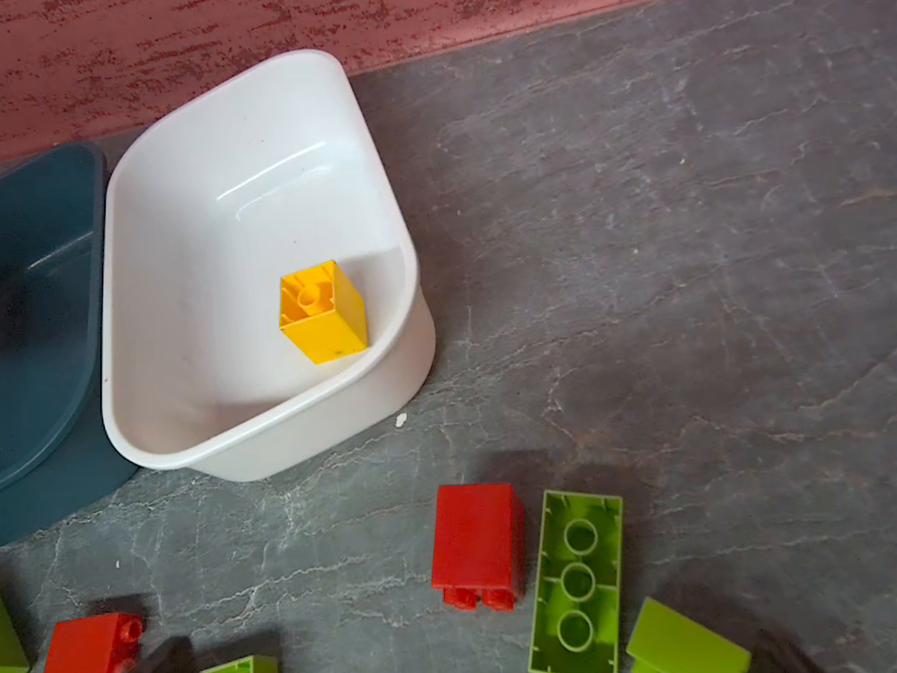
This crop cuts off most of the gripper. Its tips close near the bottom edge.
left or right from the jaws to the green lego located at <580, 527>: right
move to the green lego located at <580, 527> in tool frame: 0.050 meters to the right, 0.074 meters down, 0.111 meters forward
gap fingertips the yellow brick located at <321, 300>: 0.220 meters
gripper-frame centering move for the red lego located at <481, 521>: 0.010 meters to the right, 0.070 meters down
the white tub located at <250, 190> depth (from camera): 0.402 meters
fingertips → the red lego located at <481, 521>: 0.131 meters
